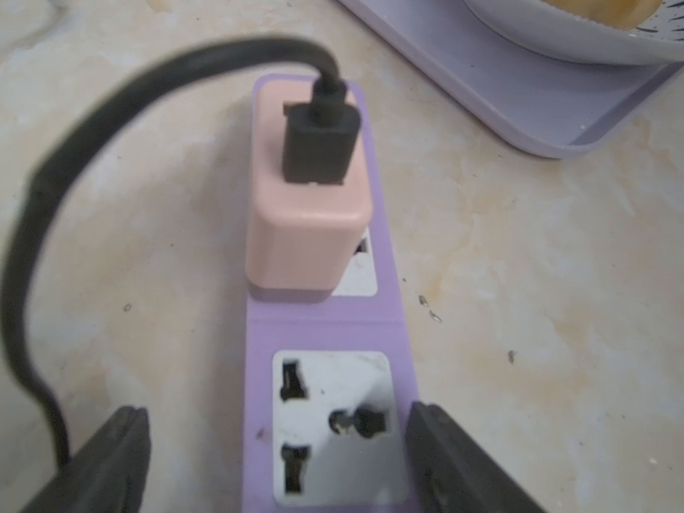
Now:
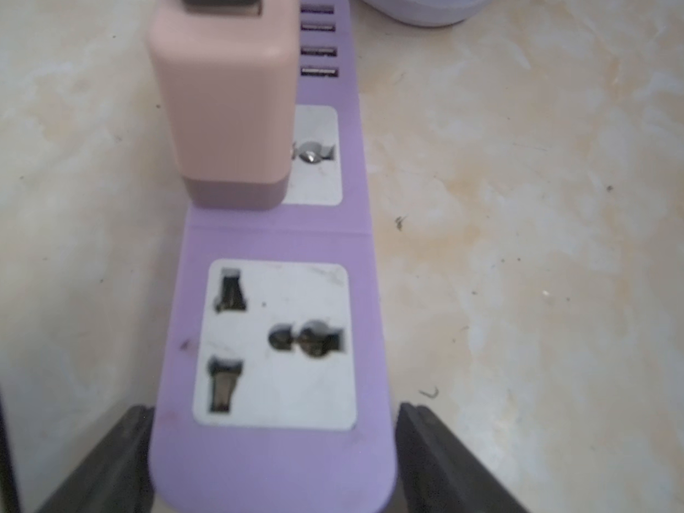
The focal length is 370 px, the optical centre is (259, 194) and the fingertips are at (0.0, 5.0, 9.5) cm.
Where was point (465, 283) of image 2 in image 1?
[573, 431]
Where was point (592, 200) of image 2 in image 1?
out of view
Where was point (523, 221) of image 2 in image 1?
[627, 377]
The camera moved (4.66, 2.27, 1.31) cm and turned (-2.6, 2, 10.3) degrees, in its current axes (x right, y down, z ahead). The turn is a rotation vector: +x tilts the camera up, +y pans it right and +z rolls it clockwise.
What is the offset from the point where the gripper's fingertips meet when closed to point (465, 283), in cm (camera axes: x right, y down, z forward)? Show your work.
In image 1: (573, 431)
Lens distortion: small
Without the rotation = (573, 431) rotated by (2.6, -2, -10.3) degrees = (578, 347)
Parallax in x = 578 - 465 = 113 px
Pixels from centre = 578 - 259 = 319 px
Depth = (focal length * move right - pixels from centre * move ahead) / parallax = (370 * 4.66 - 319 * 1.31) / 113 = (1724.2 - 417.89) / 113 = 1306.31 / 113 = 11.6 cm
Right of the camera ≈ 6.5 cm
Down from the camera ≈ 2.6 cm
From the fingertips = (right, down, depth) - fingertips = (6.5, 2.6, 11.6) - (0.0, 5.0, 9.5) = (6.5, -2.4, 2.1) cm
Between the fingers? no
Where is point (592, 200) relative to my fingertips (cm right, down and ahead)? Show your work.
In image 1: out of view, so can't triangulate
Depth by eye ≈ 13.3 cm
Right of the camera = (x - centre x) * depth / focal length = (592 - 259) * 13.3 / 370 = 12.0 cm
Down from the camera = (y - centre y) * depth / focal length = (200 - 194) * 13.3 / 370 = 0.2 cm
From the fingertips = (right, down, depth) - fingertips = (12.0, 0.2, 13.3) - (0.0, 5.0, 9.5) = (12.0, -4.8, 3.8) cm
Between the fingers? no
